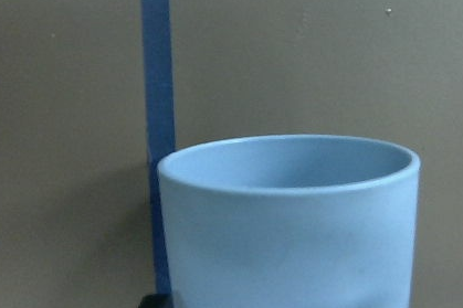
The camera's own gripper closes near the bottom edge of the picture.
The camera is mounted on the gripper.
The cup: nearer than 2 cm to the end effector's fingertips?
(A) Yes
(B) No
Answer: B
